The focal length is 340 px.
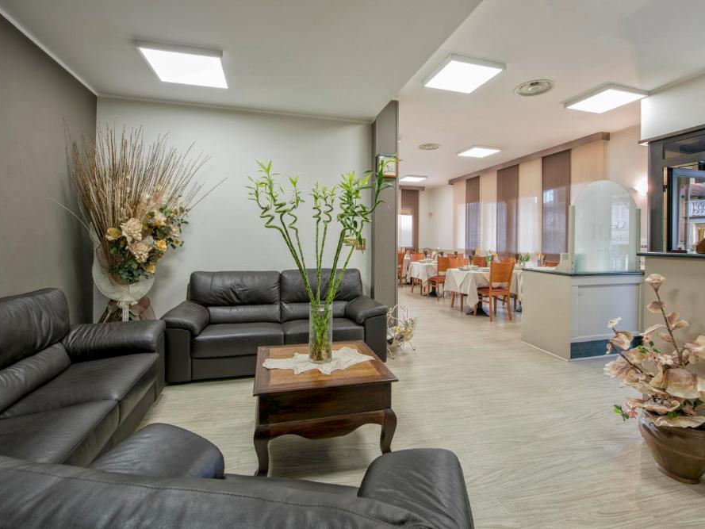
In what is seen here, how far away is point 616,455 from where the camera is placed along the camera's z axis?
2.03 m

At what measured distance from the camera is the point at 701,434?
68.7 inches

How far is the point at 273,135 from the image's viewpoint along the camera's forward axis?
401cm

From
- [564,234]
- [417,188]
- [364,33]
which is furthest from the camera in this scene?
[417,188]

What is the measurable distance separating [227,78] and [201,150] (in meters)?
0.96

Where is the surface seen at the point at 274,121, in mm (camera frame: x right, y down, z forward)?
(-925, -1690, 4015)

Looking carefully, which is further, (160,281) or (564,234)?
(564,234)

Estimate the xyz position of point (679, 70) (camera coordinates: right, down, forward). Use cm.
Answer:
(336, -199, 353)

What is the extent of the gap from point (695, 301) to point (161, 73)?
4270 mm

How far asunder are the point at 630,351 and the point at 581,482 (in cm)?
78

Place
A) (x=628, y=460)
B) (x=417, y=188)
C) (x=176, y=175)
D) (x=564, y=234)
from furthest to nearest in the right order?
(x=417, y=188)
(x=564, y=234)
(x=176, y=175)
(x=628, y=460)

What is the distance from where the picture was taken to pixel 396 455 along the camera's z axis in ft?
3.19

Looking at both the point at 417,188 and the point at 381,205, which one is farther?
the point at 417,188

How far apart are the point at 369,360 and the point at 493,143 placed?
5.46 m

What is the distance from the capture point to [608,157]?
568 cm

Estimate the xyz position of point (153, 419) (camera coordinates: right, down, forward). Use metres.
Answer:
(-1.39, 1.08, 2.36)

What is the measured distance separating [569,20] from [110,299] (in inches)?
180

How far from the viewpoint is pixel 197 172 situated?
380 centimetres

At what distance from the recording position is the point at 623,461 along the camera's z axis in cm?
197

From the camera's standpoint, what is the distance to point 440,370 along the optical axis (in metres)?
3.31

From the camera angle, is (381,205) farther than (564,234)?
No

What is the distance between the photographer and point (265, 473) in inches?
65.9

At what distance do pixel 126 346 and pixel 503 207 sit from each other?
772 centimetres
